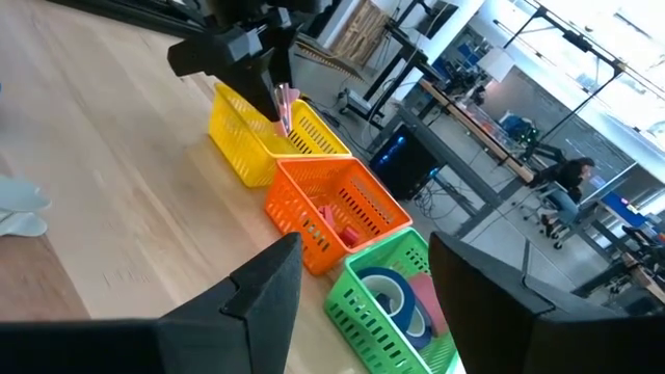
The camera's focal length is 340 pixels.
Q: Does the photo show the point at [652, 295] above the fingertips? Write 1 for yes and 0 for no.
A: 0
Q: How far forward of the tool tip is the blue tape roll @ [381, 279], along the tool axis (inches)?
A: 6.4 in
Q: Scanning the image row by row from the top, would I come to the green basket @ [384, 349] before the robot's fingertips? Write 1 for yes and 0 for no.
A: 0
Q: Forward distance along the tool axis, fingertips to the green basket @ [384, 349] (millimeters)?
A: 103 mm
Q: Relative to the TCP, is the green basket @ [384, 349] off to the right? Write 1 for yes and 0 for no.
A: 1
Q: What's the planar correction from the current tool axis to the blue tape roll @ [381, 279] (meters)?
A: 0.027 m to the right; 0.131 m down
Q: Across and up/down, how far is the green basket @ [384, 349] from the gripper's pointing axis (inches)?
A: 1.0 in to the right; 6.1 in down
